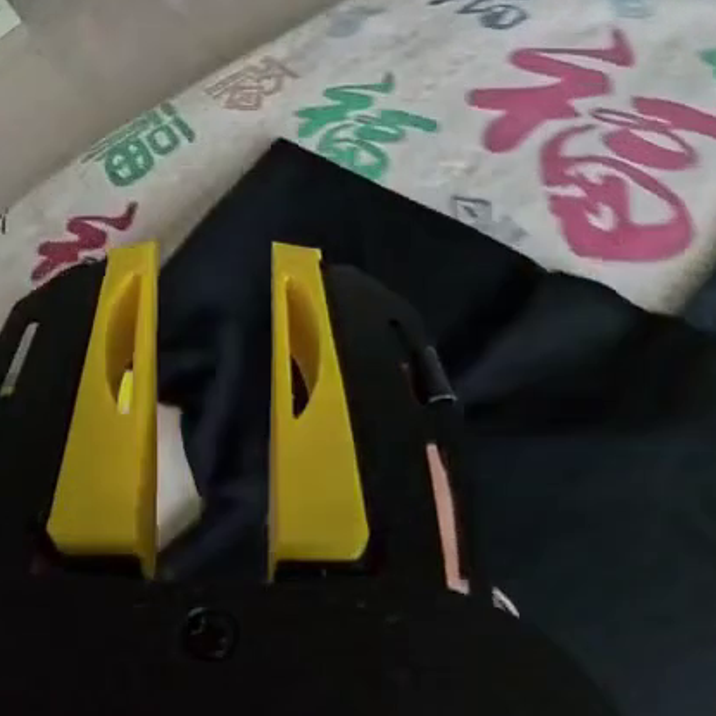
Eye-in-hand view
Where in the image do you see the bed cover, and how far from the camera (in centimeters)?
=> <597, 76>, 43.8 centimetres
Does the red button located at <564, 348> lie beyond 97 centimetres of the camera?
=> No red button in view.
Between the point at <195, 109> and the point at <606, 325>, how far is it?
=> 45.2 centimetres.
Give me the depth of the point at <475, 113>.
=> 43.4 centimetres.
